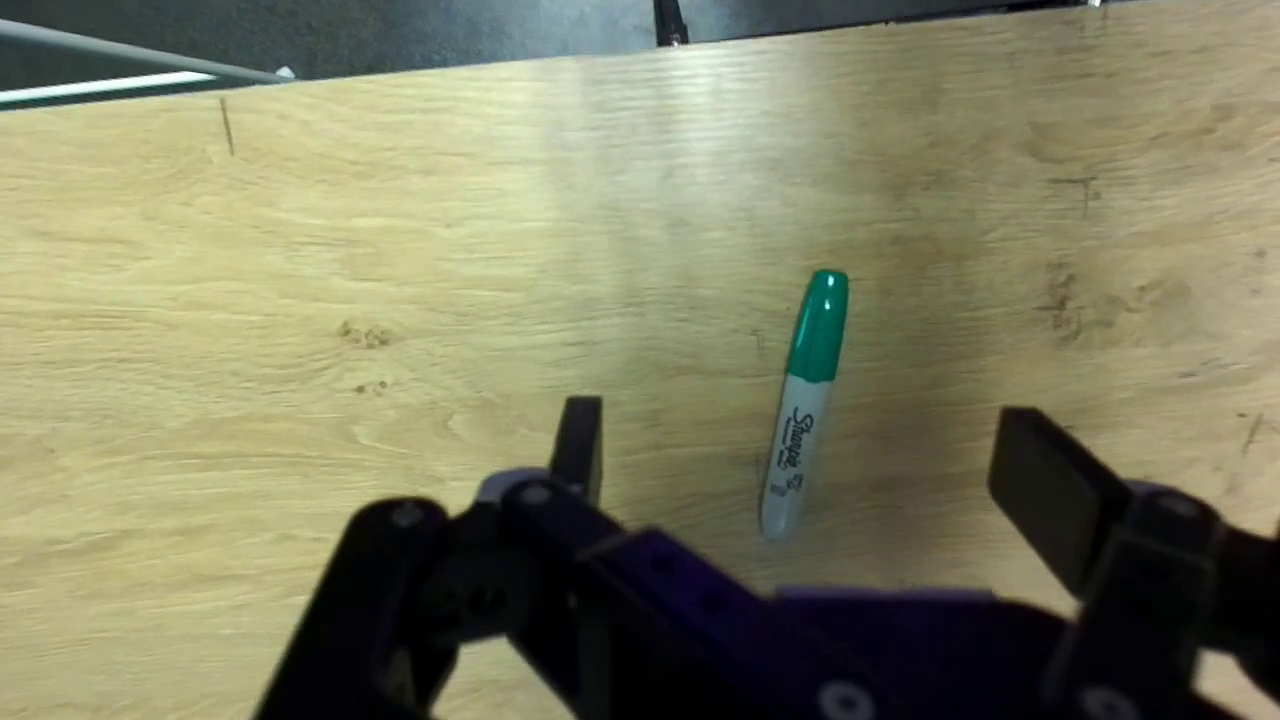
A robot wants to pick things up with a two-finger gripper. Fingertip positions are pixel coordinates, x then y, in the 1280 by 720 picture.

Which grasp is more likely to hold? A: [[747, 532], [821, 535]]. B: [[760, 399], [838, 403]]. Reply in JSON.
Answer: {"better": "B", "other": "off_balance"}

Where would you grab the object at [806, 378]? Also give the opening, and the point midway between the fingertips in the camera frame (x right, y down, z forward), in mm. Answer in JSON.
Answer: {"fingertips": [[754, 404], [840, 416]], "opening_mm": 43, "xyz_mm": [76, 23, 365]}

